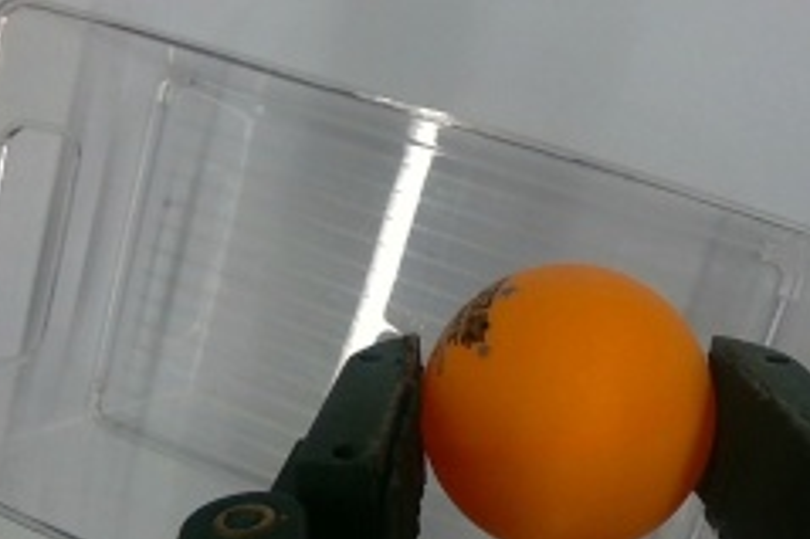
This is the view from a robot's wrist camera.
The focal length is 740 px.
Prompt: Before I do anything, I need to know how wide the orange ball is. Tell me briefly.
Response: The orange ball is roughly 3.3 cm across.

